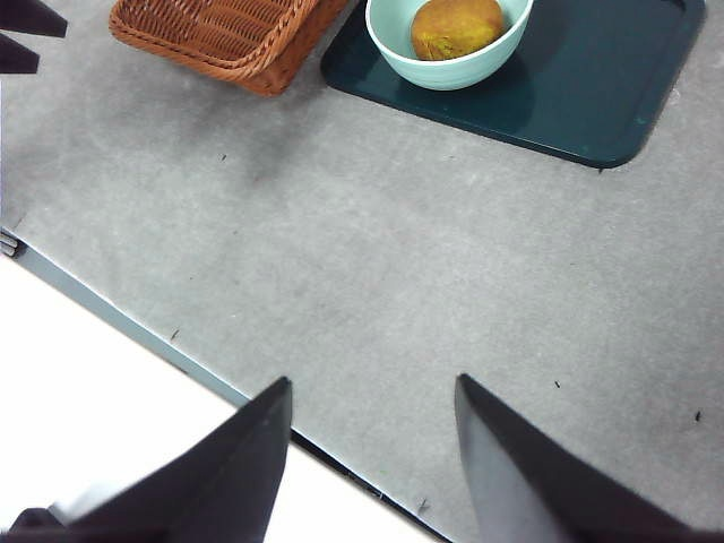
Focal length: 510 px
Does the hand have to go higher or lower in its camera image to point at the bowl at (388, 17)? Tell me briefly.
Should be up.
What's the distance to the black tray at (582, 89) from the camera position? Tell me briefly.
Maybe 371 millimetres.
With depth held fixed, what translation aligns the gripper with the black tray? Tell me briefly.
You'd go 152 millimetres right and 59 millimetres up.
